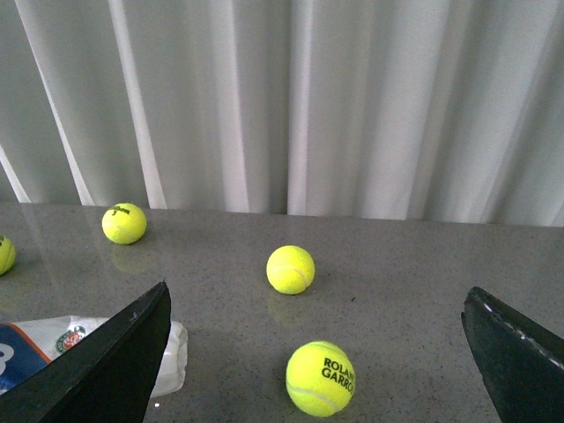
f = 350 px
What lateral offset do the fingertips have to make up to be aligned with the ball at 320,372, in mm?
26 to the right
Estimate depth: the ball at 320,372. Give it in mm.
316
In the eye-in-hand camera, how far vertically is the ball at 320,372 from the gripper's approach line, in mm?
211 down
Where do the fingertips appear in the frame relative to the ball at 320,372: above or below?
above
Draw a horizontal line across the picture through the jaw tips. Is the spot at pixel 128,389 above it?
no
